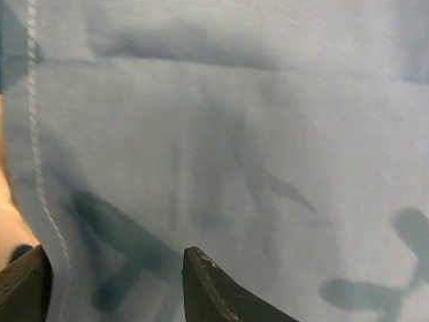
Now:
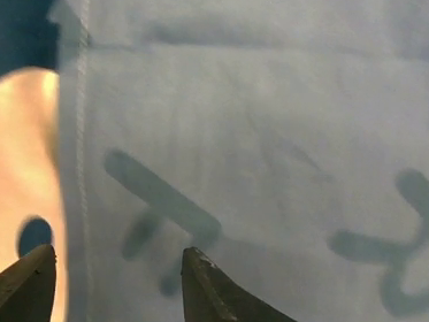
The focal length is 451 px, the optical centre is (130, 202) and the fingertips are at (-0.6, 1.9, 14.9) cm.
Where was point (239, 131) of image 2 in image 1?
[223, 165]
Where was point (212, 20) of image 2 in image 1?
[191, 31]
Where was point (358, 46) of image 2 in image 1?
[362, 67]
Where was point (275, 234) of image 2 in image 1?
[260, 281]
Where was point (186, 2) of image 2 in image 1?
[160, 8]
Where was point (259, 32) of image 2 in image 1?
[248, 48]
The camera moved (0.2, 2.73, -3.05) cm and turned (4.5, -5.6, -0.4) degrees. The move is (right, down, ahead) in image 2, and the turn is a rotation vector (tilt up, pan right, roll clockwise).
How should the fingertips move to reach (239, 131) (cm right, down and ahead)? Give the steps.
In image 1: (223, 165)
Lens distortion: small
Corrected for the turn = (223, 165) rotated by (-4.5, 5.6, 0.4) degrees = (270, 201)
Disparity in y = 201 - 131 = 70 px
Pixels from centre = 201 - 202 = -1 px
Depth = (focal length · move down - pixels from centre · move ahead) / disparity = (451 · 2.73 - (-1) · (-3.05)) / 70 = (1231.23 - 3.05) / 70 = 1228.18 / 70 = 17.5 cm
Right of the camera = (x - centre x) · depth / focal length = (239 - 130) · 17.5 / 451 = 4.2 cm
Down from the camera = (y - centre y) · depth / focal length = (131 - 202) · 17.5 / 451 = -2.8 cm
From the fingertips = (right, down, depth) - fingertips = (4.2, -2.8, 17.5) - (-0.6, 1.9, 14.9) = (4.8, -4.7, 2.6) cm
Would closing now pinch that exact spot? no
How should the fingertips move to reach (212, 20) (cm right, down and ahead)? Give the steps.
In image 1: (191, 31)
Lens distortion: small
Corrected for the turn = (191, 31) rotated by (-4.5, 5.6, 0.4) degrees = (235, 68)
Disparity in y = 68 - 20 = 48 px
Pixels from centre = 68 - 202 = -134 px
Depth = (focal length · move down - pixels from centre · move ahead) / disparity = (451 · 2.73 - (-134) · (-3.05)) / 48 = (1231.23 - 408.7) / 48 = 822.53 / 48 = 17.1 cm
Right of the camera = (x - centre x) · depth / focal length = (212 - 130) · 17.1 / 451 = 3.1 cm
Down from the camera = (y - centre y) · depth / focal length = (20 - 202) · 17.1 / 451 = -6.9 cm
From the fingertips = (right, down, depth) - fingertips = (3.1, -6.9, 17.1) - (-0.6, 1.9, 14.9) = (3.7, -8.8, 2.2) cm
Would closing now pinch that exact spot? no
